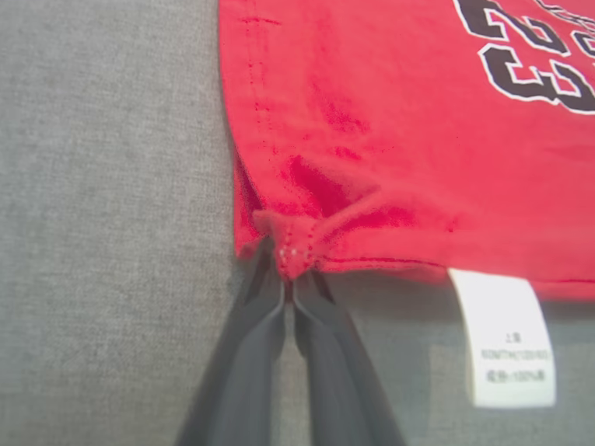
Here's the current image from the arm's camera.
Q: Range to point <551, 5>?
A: 27.3 cm
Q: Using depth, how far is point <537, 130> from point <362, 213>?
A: 12.8 cm
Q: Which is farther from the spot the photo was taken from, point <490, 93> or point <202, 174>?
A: point <490, 93>
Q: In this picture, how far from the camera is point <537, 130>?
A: 19.3 cm
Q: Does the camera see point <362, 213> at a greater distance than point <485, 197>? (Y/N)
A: N
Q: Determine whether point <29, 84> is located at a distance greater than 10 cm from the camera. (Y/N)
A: Y
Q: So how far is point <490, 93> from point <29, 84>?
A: 20.7 cm
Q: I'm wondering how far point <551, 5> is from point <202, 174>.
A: 29.7 cm
